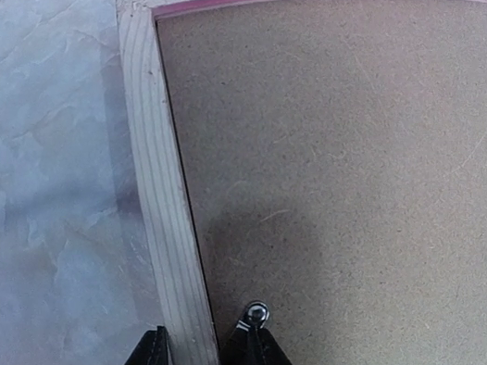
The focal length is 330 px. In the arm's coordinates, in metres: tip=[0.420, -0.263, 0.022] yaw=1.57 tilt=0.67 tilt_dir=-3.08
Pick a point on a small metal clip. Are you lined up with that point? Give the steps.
Small metal clip: at (255, 314)
Where the gripper would land if lowered vertically: (206, 341)
Error right in the picture ~ 0.016 m
Error up in the picture ~ 0.007 m
Picture right, in the arm's axes = (cos(yaw), sin(yaw)) = (cos(1.57), sin(1.57)) = (0.001, 1.000)
Picture up, in the arm's axes = (-sin(yaw), cos(yaw)) = (-1.000, 0.001)
Move = error right * picture right + error up * picture up = 0.016 * (0.001, 1.000) + 0.007 * (-1.000, 0.001) = (-0.007, 0.016) m
Goal = tip + move = (0.420, -0.263) + (-0.007, 0.016) = (0.413, -0.247) m
Distance to move = sqrt((-0.007)**2 + 0.016**2) = 0.017 m
Lined up (within 0.02 m)? 0.017 < 0.02, so yes
